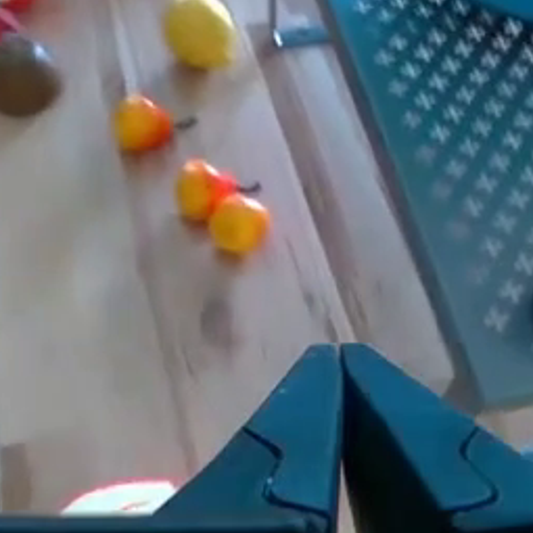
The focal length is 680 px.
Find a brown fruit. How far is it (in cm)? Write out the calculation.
Pixel: (21, 82)
Edges: (0, 39), (36, 112)
Span in the image = √((36 − 0)² + (112 − 39)²) = 81 px
Physical span ≈ 4.8 cm
Depth = focal length × physical span / span in the image = 680 × 4.8 / 81 = 40.3 cm
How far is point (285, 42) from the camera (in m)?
0.464
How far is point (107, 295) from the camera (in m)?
0.356
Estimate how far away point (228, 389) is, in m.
0.329
